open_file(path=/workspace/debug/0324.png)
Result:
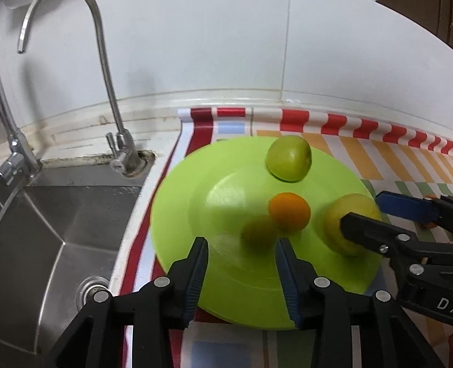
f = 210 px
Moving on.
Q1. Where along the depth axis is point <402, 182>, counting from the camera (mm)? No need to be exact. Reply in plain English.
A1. The camera's distance to point <402, 182> comes out to 228 millimetres.

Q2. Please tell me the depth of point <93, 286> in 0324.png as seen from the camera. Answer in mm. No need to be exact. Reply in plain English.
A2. Measured from the camera, point <93, 286> in 0324.png is 158 millimetres away.

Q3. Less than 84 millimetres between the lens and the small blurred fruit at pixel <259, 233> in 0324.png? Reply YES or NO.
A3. NO.

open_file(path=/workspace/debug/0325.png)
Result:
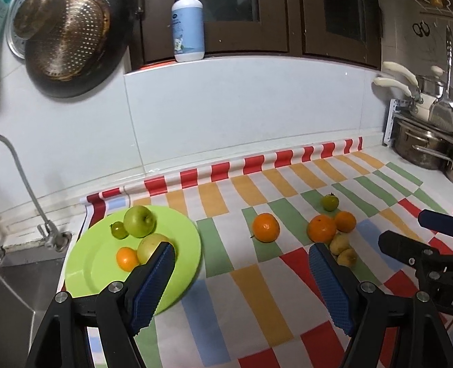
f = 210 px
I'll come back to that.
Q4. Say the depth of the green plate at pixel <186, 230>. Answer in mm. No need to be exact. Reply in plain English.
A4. From the lens, the green plate at pixel <186, 230> is about 301 millimetres away.

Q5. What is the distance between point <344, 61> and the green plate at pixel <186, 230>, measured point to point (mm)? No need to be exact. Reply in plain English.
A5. The direct distance between point <344, 61> and the green plate at pixel <186, 230> works out to 609 millimetres.

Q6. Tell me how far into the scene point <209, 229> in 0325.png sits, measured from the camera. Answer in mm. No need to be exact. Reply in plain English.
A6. The z-distance from the camera to point <209, 229> in 0325.png is 322 millimetres.

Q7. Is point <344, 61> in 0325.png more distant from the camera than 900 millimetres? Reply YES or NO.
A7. NO.

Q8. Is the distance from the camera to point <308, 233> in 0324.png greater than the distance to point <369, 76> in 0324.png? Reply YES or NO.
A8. NO.

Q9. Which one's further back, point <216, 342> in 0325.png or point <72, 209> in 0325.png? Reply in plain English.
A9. Of point <216, 342> in 0325.png and point <72, 209> in 0325.png, the one farther from the camera is point <72, 209> in 0325.png.

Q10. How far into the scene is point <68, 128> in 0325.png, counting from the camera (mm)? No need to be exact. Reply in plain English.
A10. Along the camera's viewing axis, point <68, 128> in 0325.png is 317 millimetres out.

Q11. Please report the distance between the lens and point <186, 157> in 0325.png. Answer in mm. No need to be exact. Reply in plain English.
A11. Relative to the camera, point <186, 157> in 0325.png sits at a depth of 427 millimetres.

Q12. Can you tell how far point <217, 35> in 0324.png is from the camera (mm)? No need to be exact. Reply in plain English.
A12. The scene depth at point <217, 35> in 0324.png is 240 millimetres.

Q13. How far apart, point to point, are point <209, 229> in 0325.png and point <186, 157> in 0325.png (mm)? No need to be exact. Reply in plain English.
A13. Point <209, 229> in 0325.png and point <186, 157> in 0325.png sit about 172 millimetres from each other.

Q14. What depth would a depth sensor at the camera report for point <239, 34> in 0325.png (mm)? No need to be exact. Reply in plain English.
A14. The depth of point <239, 34> in 0325.png is 386 millimetres.

